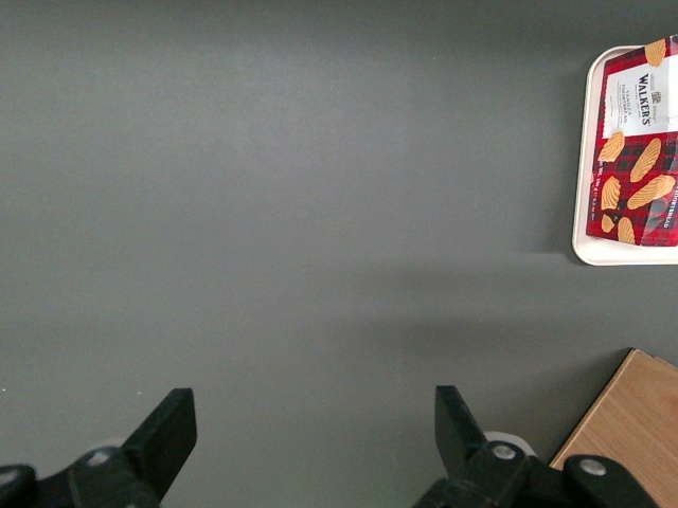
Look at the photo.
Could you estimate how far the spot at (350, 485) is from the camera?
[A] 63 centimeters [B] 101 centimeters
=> [A] 63 centimeters
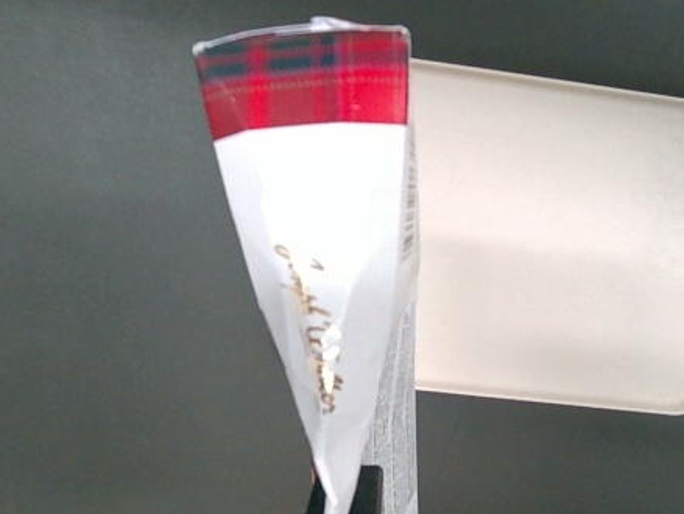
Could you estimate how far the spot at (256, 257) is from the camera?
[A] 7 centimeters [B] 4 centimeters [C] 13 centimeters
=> [C] 13 centimeters
